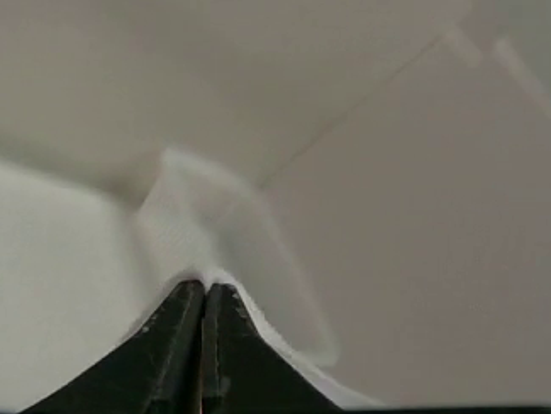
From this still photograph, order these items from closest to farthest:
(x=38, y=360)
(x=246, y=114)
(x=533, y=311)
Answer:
(x=38, y=360) < (x=533, y=311) < (x=246, y=114)

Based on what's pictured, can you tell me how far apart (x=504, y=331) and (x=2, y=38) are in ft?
2.310

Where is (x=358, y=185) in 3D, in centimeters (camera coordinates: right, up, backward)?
(12.8, 3.2, -104.3)

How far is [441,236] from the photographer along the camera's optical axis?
94.7cm

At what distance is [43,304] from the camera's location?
0.724 m

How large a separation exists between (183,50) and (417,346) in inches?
20.13

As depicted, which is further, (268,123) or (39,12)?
(268,123)

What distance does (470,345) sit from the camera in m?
0.890

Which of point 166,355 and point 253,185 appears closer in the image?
point 166,355

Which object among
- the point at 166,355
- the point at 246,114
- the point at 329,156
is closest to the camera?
the point at 166,355

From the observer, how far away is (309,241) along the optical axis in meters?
1.075

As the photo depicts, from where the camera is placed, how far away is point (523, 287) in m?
0.868

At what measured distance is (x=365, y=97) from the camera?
1.057 m

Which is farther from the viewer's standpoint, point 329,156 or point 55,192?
point 329,156

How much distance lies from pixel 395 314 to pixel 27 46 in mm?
608

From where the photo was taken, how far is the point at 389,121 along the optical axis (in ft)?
3.383

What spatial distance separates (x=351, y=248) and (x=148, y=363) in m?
0.945

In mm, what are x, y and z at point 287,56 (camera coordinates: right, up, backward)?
(15, 204, -910)

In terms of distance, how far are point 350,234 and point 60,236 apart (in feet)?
1.451

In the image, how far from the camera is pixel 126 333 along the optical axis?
80.1 centimetres

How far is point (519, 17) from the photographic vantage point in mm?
1049

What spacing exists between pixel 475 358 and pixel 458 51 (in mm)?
438

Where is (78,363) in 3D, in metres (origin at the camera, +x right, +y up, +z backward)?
(-0.217, -0.173, -0.711)
